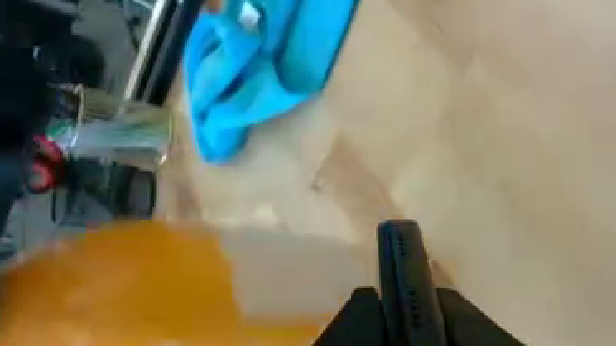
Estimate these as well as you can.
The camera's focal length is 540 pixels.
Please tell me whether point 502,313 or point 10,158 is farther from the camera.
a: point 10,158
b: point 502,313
b
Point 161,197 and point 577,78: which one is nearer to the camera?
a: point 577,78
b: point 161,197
a
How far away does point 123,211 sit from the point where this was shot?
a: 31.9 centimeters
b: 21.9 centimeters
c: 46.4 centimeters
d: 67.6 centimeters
d
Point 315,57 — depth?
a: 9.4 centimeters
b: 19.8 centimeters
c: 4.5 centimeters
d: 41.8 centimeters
d
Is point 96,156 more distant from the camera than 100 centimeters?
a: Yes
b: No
b
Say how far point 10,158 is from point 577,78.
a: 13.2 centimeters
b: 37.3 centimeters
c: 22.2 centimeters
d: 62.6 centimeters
c
